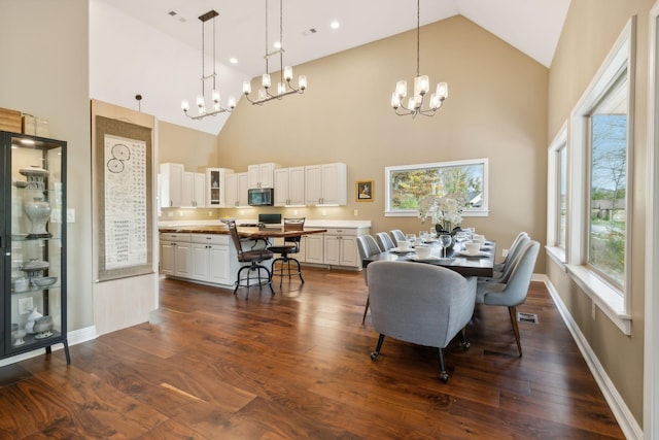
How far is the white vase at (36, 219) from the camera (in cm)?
238.7
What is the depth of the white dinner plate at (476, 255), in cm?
285.9
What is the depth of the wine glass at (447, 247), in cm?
297.1
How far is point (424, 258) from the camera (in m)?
2.699
